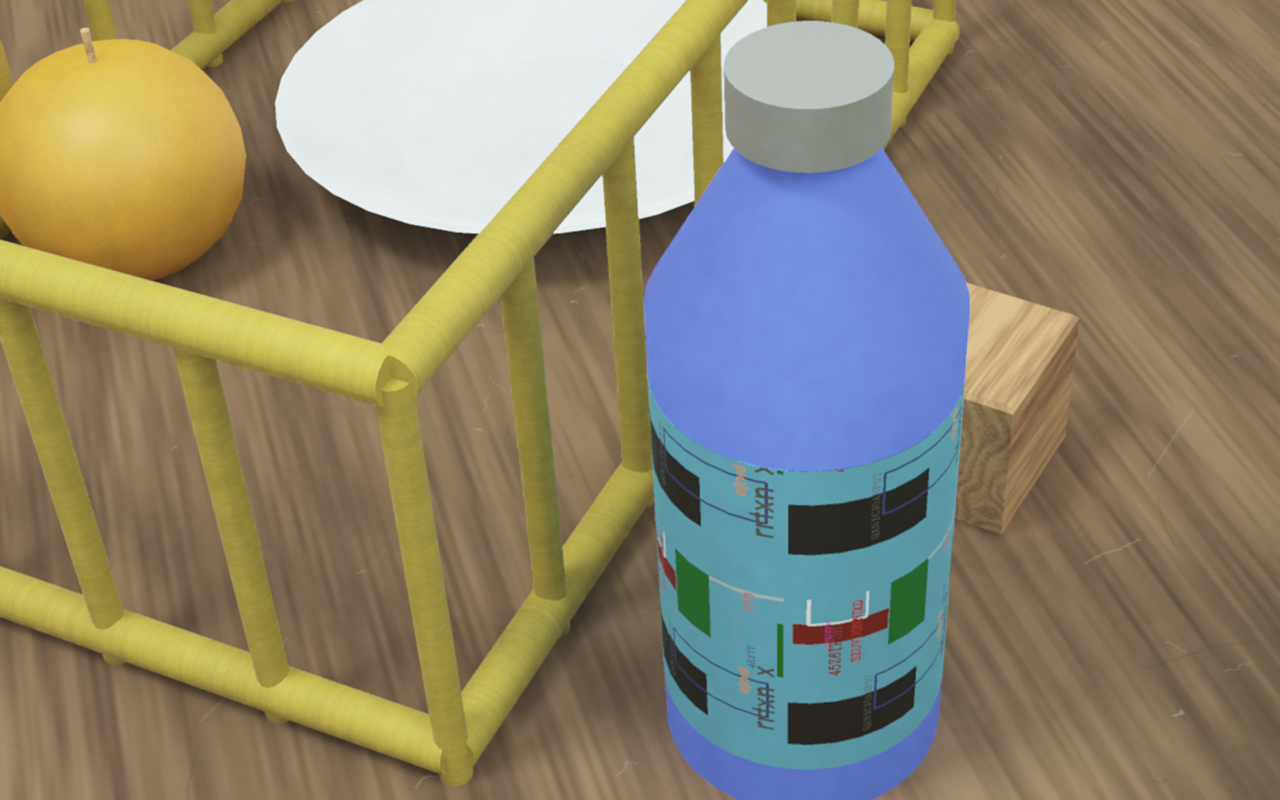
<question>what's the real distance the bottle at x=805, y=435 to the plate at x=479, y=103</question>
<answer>32.4 centimeters</answer>
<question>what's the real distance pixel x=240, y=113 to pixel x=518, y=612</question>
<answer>26.9 centimeters</answer>
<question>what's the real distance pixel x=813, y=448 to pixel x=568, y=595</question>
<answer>12.4 centimeters</answer>
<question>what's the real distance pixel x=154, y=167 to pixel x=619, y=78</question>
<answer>17.3 centimeters</answer>
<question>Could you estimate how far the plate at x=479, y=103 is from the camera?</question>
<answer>66.0 centimeters</answer>
